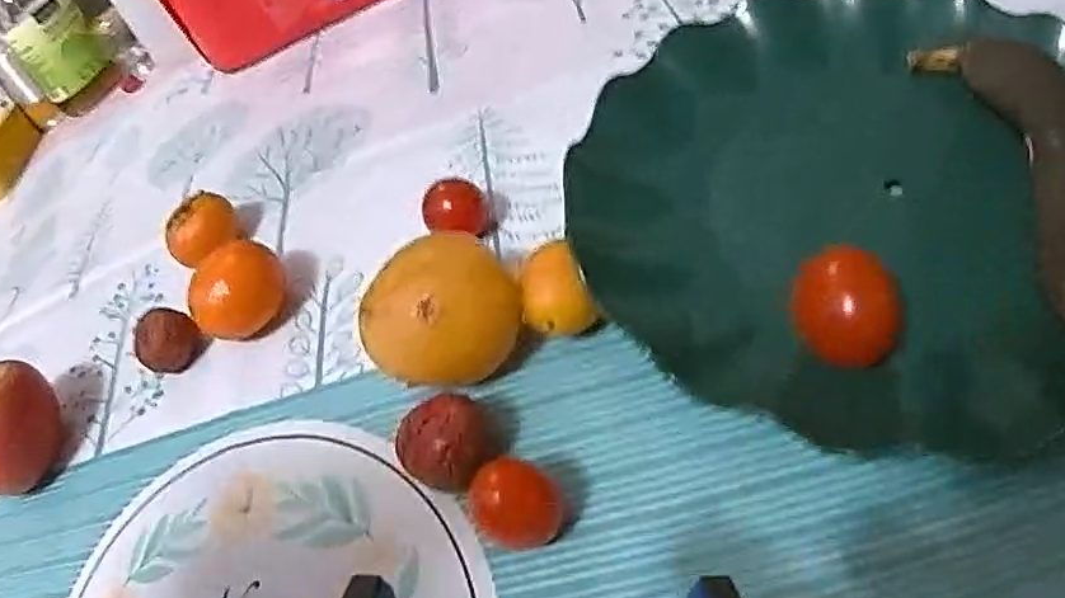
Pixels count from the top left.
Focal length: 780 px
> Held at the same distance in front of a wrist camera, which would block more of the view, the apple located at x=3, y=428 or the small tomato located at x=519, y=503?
The apple.
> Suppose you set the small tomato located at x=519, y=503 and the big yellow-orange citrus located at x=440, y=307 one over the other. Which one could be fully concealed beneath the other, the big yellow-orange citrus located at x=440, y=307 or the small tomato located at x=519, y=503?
The small tomato.
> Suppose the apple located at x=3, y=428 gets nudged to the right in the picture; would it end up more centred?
Yes.
